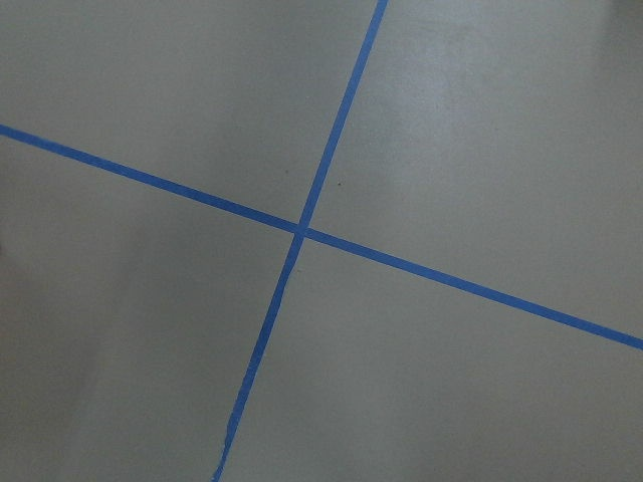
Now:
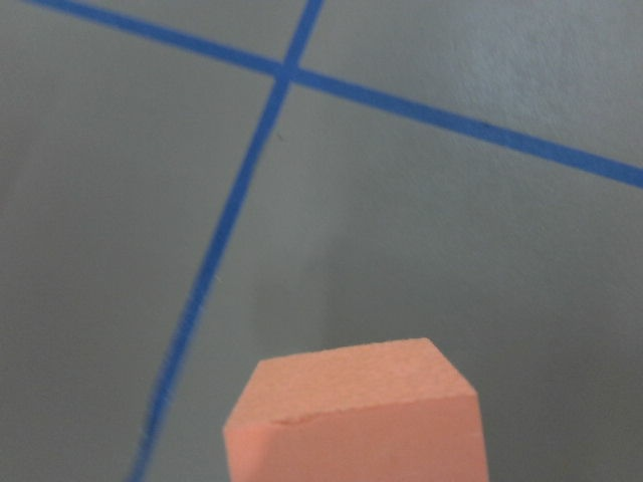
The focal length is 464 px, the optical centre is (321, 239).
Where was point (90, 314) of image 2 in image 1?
[184, 382]
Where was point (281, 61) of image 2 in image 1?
[295, 220]
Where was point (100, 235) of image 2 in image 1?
[185, 332]
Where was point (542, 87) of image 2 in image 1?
[444, 241]
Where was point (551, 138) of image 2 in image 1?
[448, 270]
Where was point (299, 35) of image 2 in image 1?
[306, 203]
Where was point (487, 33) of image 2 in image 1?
[415, 207]
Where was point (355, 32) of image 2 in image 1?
[339, 203]
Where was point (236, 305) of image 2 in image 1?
[276, 371]
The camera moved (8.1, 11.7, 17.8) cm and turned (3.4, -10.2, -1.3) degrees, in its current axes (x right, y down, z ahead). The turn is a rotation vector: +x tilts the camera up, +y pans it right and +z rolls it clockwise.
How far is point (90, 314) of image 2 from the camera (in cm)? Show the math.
Same point in image 1: (184, 382)
Lens distortion: small
Without the rotation = (184, 382) rotated by (-3.4, 10.2, 1.3) degrees = (265, 405)
Shift in x = 265 − 90 = 175 px
Pixels from centre = 265 − 321 = -56 px
Depth = (focal length × move right − pixels from centre × move ahead) ÷ shift = (464 × 8.1 − (-56) × 17.8) ÷ 175 = (3758.4 − (-996.8)) ÷ 175 = 4755.2 ÷ 175 = 27.2 cm
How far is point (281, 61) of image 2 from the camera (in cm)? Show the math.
Same point in image 1: (295, 220)
Lens distortion: small
Without the rotation = (295, 220) rotated by (-3.4, 10.2, 1.3) degrees = (378, 248)
Shift in y = 248 − 61 = 187 px
Pixels from centre = 248 − 239 = 9 px
Depth = (focal length × move down − pixels from centre × move ahead) ÷ shift = (464 × 11.7 − 9 × 17.8) ÷ 187 = (5428.8 − 160.2) ÷ 187 = 5268.6 ÷ 187 = 28.2 cm
